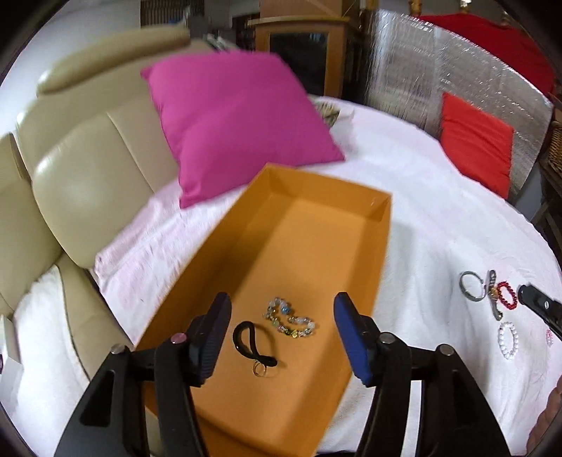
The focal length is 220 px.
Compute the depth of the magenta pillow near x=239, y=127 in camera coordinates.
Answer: roughly 0.346 metres
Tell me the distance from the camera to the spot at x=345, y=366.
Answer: roughly 0.189 metres
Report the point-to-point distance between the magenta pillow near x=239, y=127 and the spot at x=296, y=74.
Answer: roughly 0.705 metres
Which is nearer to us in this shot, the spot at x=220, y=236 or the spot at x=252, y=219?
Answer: the spot at x=220, y=236
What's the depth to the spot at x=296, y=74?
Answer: roughly 0.764 metres
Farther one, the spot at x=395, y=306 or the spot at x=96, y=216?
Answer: the spot at x=96, y=216
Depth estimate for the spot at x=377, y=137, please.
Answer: roughly 0.536 metres
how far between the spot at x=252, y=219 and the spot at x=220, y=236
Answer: roughly 0.080 metres
